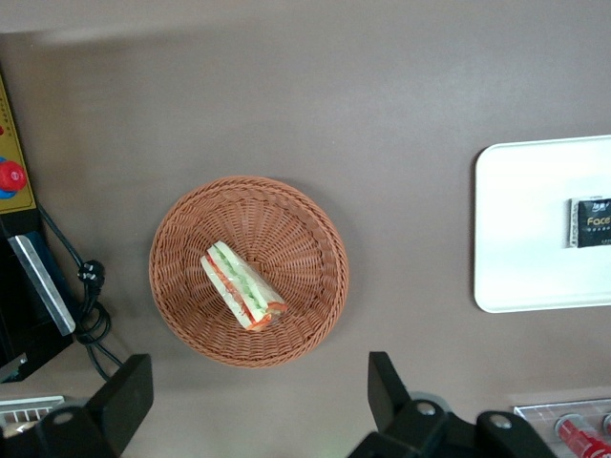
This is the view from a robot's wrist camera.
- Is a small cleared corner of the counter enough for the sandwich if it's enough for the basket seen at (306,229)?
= yes
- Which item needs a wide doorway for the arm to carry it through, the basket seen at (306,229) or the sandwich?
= the basket
